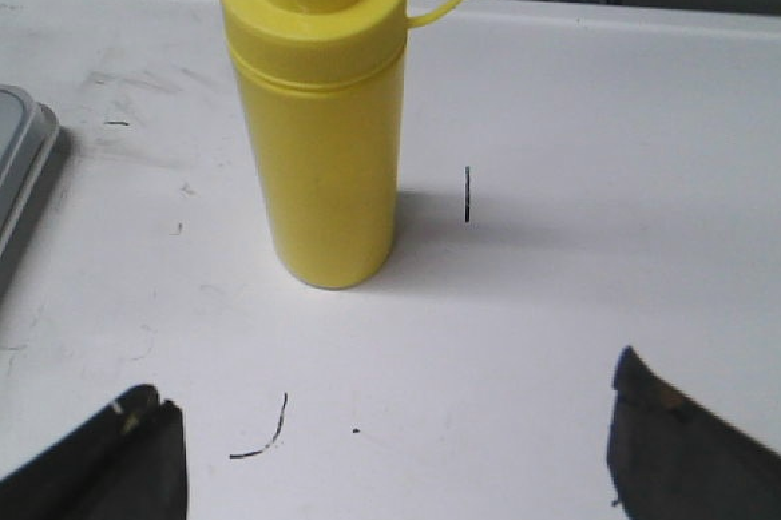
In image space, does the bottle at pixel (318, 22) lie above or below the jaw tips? above
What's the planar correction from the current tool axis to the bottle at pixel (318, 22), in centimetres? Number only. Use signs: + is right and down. (-2.2, -6.4)
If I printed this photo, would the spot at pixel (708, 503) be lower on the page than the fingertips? yes
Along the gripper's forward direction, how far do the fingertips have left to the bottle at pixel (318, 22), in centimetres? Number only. 11.3
